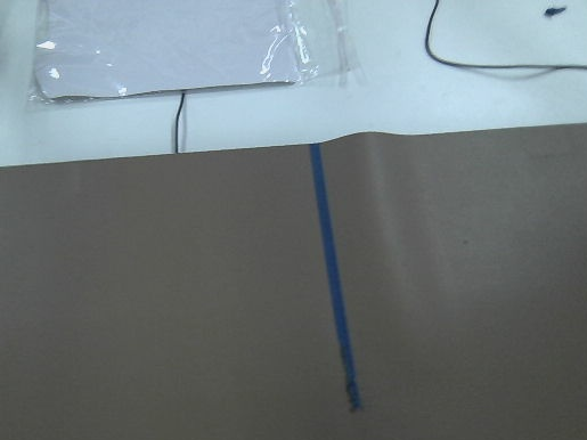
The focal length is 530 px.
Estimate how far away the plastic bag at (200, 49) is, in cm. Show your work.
Real size ≈ 40.5 cm
Endpoints: (38, 49), (348, 49)
Apparent size = 348 − 38 = 310 px
Depth = focal length × real size / apparent size = 530 × 40.5 / 310 = 69.2 cm
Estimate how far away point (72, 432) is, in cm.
43.1
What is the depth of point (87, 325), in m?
0.463
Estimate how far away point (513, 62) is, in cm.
65.8
